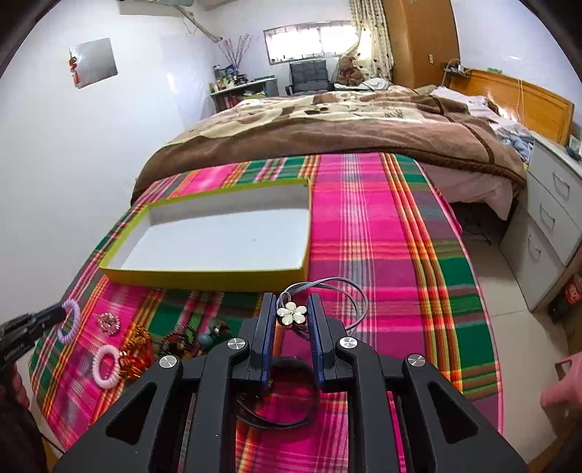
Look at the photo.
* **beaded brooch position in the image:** (x=107, y=322)
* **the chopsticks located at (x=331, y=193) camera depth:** Not in the image.
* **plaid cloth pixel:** (x=381, y=226)
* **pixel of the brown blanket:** (x=327, y=124)
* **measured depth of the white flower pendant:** 12.0 centimetres.
